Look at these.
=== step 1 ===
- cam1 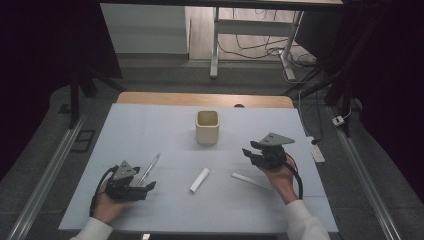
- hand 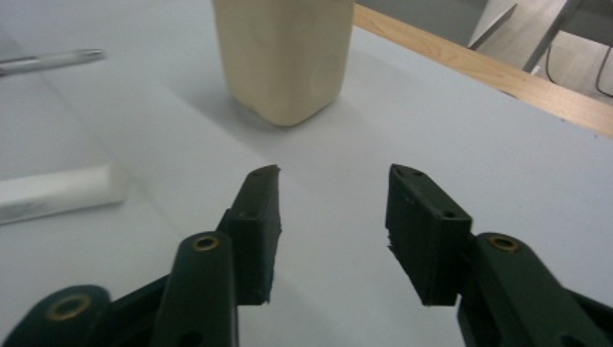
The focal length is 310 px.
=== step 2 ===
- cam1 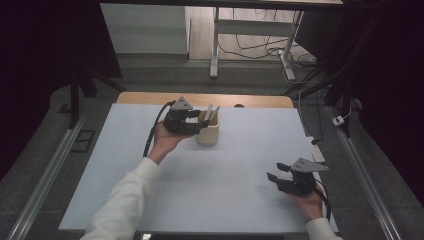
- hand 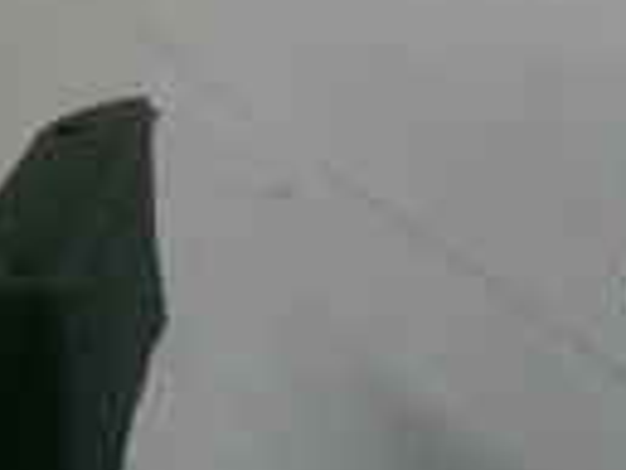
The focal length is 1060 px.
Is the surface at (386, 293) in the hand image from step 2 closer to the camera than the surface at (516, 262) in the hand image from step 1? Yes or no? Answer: No
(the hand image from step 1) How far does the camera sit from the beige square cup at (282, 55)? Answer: 196 mm
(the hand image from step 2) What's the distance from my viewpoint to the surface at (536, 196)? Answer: 164 mm
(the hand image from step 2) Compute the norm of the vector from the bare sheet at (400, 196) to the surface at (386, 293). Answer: 17 mm
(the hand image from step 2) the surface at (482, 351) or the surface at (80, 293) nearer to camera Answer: The surface at (80, 293)
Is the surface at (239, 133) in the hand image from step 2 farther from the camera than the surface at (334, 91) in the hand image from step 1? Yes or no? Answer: No
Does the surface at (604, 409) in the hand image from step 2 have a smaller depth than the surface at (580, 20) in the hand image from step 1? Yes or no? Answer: Yes
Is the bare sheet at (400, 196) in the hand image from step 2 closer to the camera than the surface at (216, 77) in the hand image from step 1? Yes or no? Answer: Yes
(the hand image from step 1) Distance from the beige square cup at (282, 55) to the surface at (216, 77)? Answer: 121 mm
